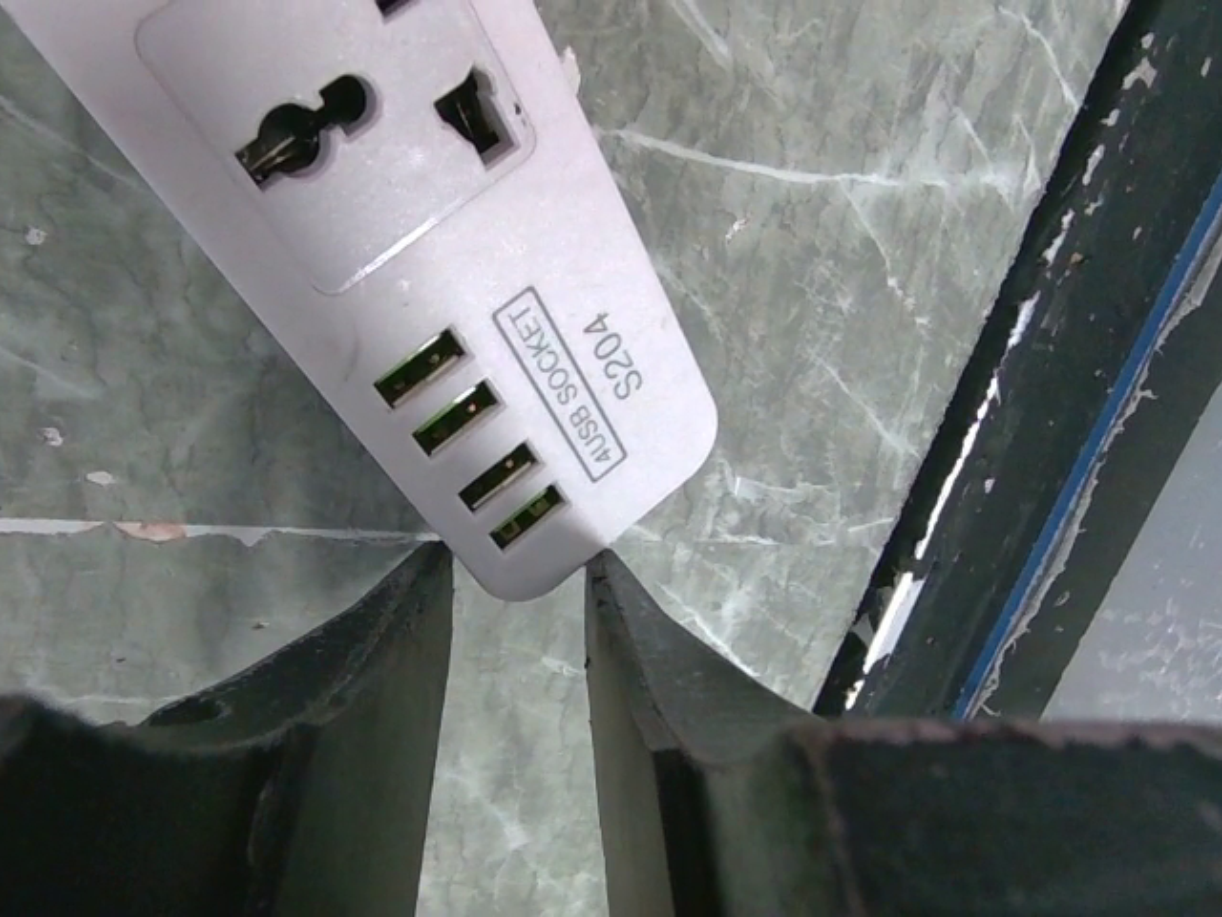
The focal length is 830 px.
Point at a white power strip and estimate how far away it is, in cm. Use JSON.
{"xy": [354, 134], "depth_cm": 9.7}
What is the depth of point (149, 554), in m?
0.135
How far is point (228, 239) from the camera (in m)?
0.097
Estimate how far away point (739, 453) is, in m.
0.189
